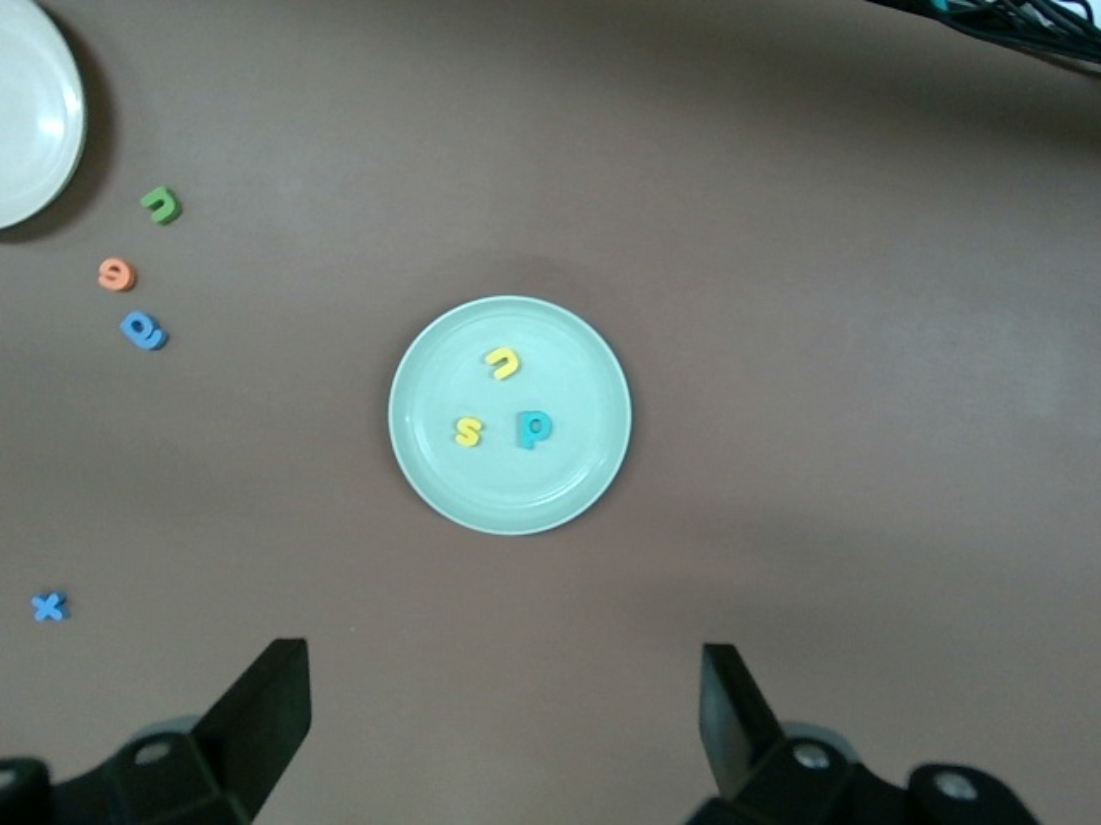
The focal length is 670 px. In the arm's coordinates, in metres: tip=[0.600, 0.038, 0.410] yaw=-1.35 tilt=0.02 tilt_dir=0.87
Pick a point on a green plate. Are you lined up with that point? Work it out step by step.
Green plate: at (442, 490)
Going straight down, the gripper lands at: (544, 438)
Gap right in the image ≈ -0.088 m
Gap up in the image ≈ -0.044 m
Image right, in the arm's axes = (cos(yaw), sin(yaw)) = (cos(-1.35), sin(-1.35)) = (0.219, -0.976)
Image up, in the arm's axes = (-sin(yaw), cos(yaw)) = (0.976, 0.219)
Move = gap right × image right + gap up × image up = -0.088 × (0.219, -0.976) + (-0.044) × (0.976, 0.219) = (-0.062, 0.076) m
New position = tip + move = (0.600, 0.038) + (-0.062, 0.076) = (0.538, 0.114) m
Length of the move = √((-0.062)² + 0.076²) = 0.098 m
Lined up (within 0.02 m)? 0.098 ≥ 0.02, so no
